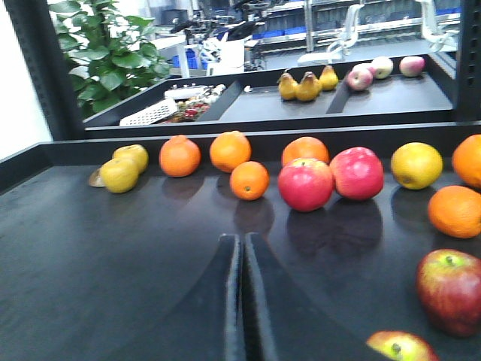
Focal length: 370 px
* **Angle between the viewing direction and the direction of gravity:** 65 degrees
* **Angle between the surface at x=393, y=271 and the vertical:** 90 degrees
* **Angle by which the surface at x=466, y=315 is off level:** 88 degrees
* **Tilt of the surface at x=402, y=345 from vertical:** 88 degrees
